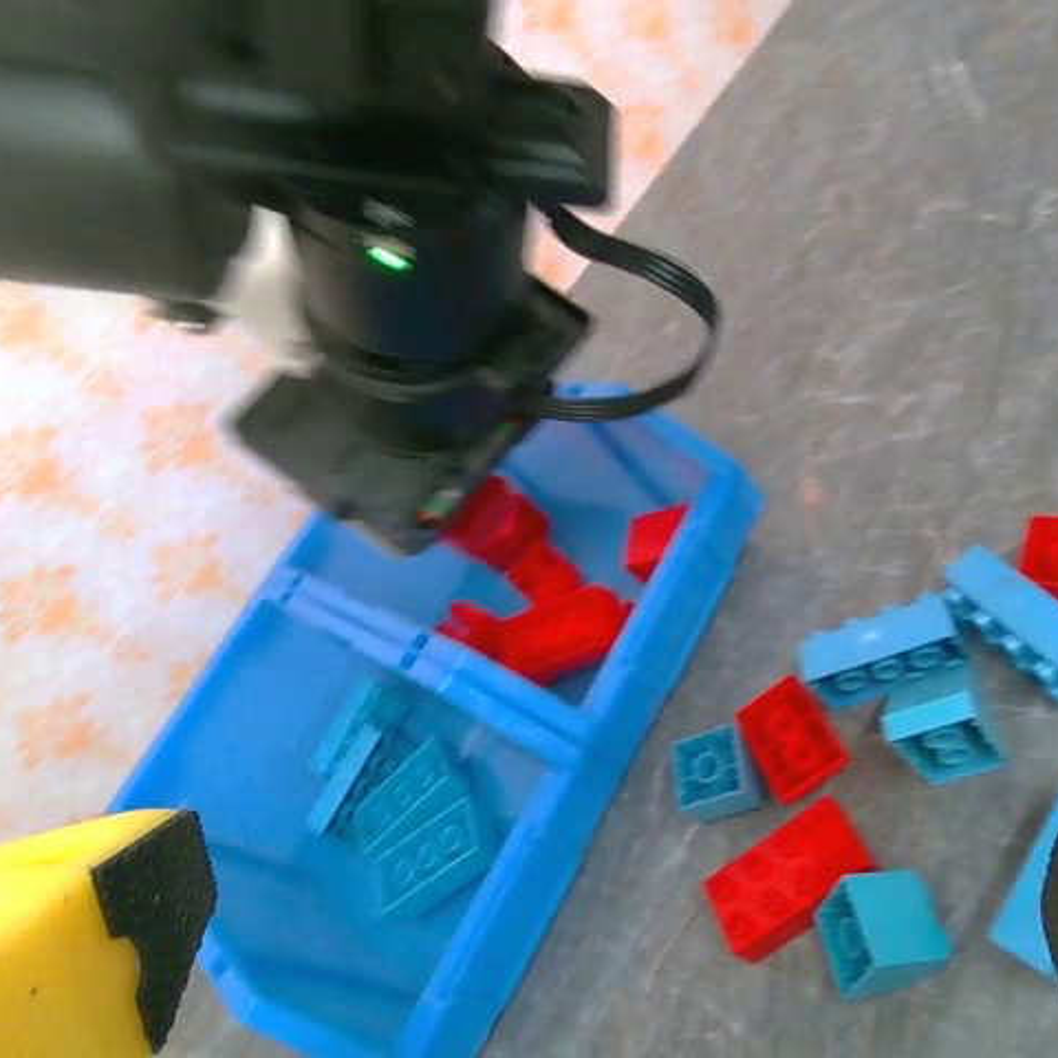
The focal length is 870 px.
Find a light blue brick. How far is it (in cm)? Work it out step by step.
Position in the image: (884, 937)
Edge pixels: (863, 873), (901, 988)
Apparent size = sqrt((901 - 863)**2 + (988 - 873)**2) = 121 px
Real size ~ 4.0 cm
Distance from the camera = focal length * real size / apparent size = 870 * 4.0 / 121 = 28.8 cm
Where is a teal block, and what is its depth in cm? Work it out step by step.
Position in the image: (448, 849)
Edge pixels: (379, 899), (493, 823)
Apparent size = sqrt((493 - 379)**2 + (899 - 823)**2) = 137 px
Real size ~ 7.1 cm
Distance from the camera = focal length * real size / apparent size = 870 * 7.1 / 137 = 45.1 cm
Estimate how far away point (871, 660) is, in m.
0.347
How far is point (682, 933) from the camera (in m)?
0.363
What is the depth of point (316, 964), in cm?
38.7
